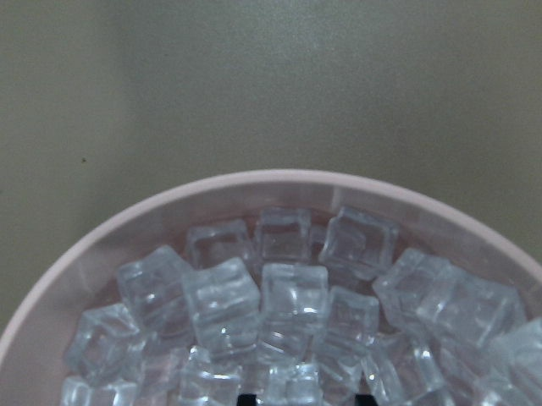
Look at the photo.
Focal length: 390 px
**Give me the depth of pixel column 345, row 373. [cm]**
about 15.7 centimetres

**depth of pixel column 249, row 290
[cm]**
about 14.9 centimetres

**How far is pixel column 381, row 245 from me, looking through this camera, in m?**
about 0.145 metres

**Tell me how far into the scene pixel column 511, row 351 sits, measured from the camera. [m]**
about 0.117 metres

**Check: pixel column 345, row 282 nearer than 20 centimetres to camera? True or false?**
true

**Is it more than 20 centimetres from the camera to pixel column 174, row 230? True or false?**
false

